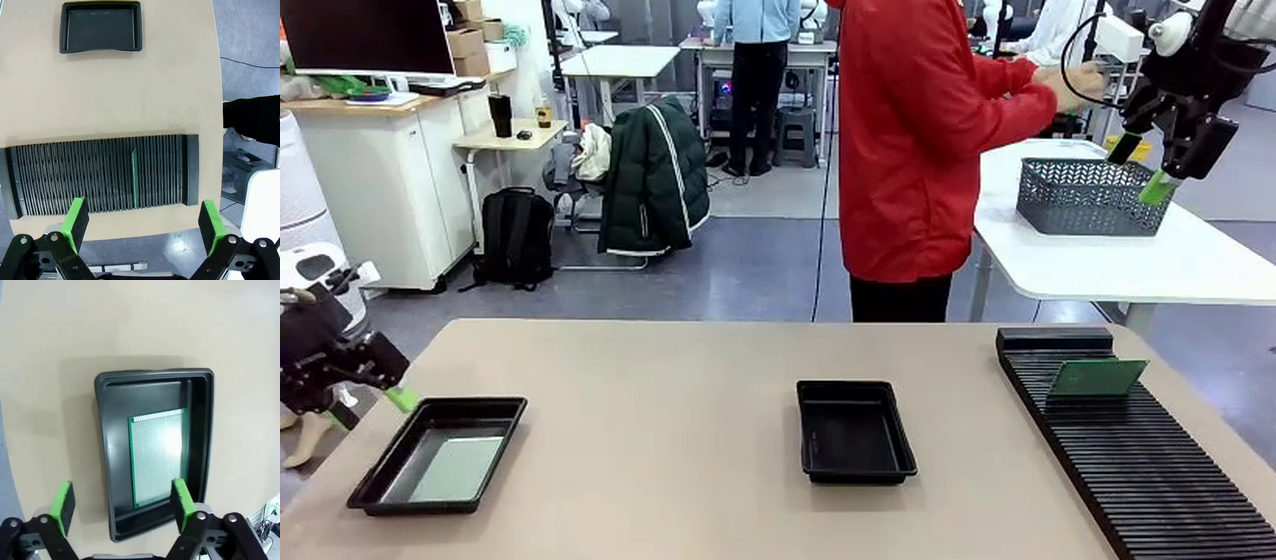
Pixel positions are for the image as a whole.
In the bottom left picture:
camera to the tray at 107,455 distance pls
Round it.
Looks like 19 cm.

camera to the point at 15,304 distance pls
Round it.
Looks like 15 cm.

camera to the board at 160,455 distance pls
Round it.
Looks like 26 cm.

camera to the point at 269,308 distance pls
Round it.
Looks like 32 cm.

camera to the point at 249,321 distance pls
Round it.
Looks like 29 cm.

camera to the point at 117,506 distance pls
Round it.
Looks like 24 cm.

